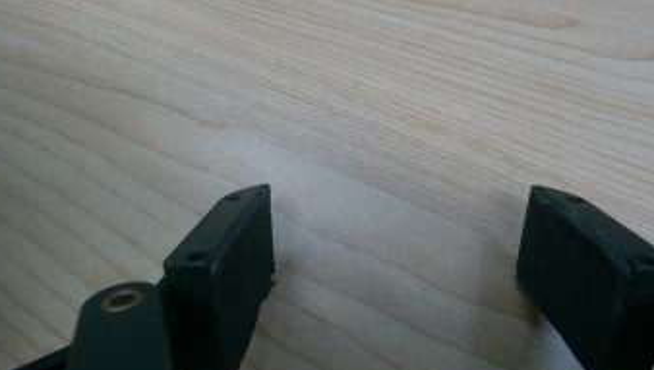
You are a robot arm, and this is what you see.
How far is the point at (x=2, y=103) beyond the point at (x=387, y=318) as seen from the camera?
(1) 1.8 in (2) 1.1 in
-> (1)
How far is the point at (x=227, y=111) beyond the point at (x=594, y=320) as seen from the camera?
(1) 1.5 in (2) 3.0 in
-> (2)
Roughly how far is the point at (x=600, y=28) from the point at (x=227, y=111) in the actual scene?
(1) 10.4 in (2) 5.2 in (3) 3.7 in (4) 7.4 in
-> (2)
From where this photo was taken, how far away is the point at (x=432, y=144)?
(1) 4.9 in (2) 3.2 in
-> (1)
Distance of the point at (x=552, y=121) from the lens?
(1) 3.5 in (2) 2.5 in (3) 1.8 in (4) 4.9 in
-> (4)
